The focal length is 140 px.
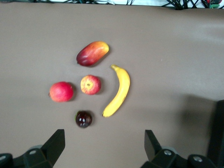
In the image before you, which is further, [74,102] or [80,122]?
[74,102]

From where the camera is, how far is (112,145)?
0.511 metres

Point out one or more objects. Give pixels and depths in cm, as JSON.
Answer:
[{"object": "apple", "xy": [90, 85], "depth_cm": 44.7}, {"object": "banana", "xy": [118, 91], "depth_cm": 47.5}]

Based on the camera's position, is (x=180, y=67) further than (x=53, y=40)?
No

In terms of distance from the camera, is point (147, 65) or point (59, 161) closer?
point (147, 65)

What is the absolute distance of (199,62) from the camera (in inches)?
18.57

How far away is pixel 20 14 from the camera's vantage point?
53.1 centimetres

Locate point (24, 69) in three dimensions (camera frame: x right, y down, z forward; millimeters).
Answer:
(-355, -64, 536)

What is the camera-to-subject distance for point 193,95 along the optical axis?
0.476m

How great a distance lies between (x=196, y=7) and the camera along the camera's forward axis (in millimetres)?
469

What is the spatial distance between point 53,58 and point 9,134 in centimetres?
36.7

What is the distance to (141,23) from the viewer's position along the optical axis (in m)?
0.488

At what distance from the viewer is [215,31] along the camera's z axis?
1.523ft

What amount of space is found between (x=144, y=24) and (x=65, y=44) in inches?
12.00

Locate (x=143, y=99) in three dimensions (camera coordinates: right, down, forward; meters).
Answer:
(0.113, 0.052, 0.495)

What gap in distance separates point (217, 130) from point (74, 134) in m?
0.519

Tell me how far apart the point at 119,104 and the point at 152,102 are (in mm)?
122

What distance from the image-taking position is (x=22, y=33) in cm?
53.2
